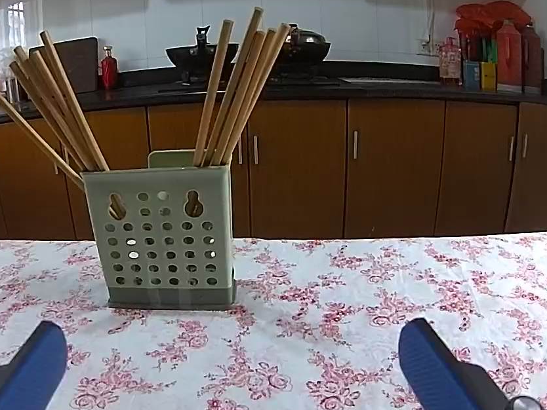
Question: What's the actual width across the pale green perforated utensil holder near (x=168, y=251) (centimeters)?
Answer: about 12.7 cm

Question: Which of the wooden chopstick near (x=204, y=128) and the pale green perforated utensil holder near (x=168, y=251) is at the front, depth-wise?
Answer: the wooden chopstick

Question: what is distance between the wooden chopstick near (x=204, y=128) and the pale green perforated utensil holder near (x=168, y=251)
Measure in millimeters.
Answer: about 122 mm

